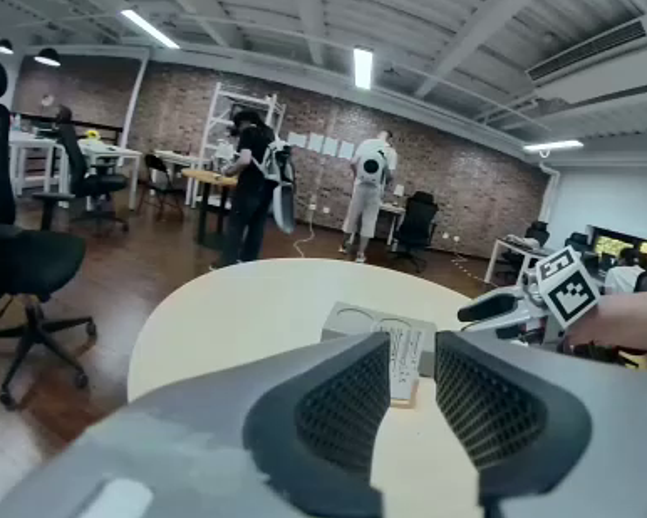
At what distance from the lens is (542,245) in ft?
9.38

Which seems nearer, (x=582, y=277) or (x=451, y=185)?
(x=582, y=277)

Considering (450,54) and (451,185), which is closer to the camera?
(450,54)

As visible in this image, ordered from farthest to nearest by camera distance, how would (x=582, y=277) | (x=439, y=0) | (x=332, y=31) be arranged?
(x=332, y=31) → (x=439, y=0) → (x=582, y=277)

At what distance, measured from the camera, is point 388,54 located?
2664mm

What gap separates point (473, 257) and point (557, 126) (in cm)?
282.0

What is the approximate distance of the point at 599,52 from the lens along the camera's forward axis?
2.358ft

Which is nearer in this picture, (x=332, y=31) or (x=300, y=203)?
(x=332, y=31)

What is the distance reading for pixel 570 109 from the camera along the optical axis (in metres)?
1.65

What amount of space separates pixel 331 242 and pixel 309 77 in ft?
8.81

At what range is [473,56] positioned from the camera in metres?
1.95

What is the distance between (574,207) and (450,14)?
390.9 centimetres

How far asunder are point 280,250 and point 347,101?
2627 mm

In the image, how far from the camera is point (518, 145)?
3.19 metres

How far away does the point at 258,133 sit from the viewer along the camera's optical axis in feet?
6.68

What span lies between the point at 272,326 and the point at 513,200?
195.01 inches

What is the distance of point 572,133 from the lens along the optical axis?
2.46 m

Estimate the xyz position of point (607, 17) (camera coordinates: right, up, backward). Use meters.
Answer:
(2.020, 1.778, -0.533)

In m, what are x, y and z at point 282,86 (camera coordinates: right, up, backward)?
(-0.848, 2.795, -3.736)

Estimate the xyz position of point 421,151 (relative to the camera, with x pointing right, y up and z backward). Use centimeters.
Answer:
(159.4, 179.6, -376.9)

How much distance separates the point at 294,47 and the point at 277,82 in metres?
0.65

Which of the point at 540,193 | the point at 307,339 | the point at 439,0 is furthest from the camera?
the point at 540,193

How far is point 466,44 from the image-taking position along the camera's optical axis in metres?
1.56
